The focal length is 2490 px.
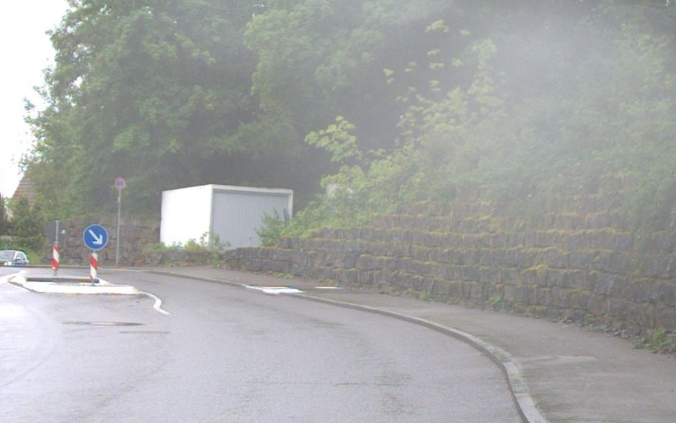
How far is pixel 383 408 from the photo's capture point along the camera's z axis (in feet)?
81.6

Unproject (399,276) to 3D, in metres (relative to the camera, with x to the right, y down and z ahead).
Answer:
(1.56, 1.62, 62.95)

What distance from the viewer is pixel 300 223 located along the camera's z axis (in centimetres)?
7642

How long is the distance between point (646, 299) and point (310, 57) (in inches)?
1468

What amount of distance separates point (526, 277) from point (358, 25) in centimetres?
2839

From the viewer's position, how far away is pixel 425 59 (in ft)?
258

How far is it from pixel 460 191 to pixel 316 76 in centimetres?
1967

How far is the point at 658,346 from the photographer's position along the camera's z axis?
37.1 metres

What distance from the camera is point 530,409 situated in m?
25.2

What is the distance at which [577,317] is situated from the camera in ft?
150

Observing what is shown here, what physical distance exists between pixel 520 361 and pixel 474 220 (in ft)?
81.6

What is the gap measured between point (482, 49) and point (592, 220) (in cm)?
3164

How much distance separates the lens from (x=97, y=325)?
58961mm

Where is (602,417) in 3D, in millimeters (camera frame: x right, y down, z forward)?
(2353, 1815, 22180)

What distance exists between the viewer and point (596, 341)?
40.5 meters

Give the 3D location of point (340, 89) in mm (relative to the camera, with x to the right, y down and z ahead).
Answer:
(93, -3694, 75919)

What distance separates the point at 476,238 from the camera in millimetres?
57238
